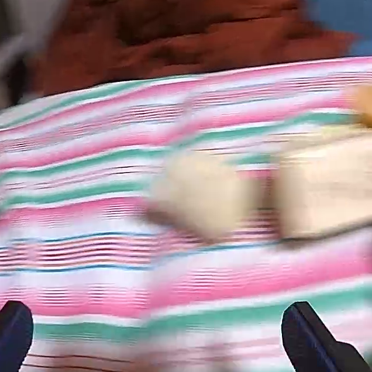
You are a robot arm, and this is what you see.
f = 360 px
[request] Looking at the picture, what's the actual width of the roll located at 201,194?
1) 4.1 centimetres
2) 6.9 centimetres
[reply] 2
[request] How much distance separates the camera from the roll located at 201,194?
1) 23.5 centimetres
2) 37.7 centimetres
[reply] 1
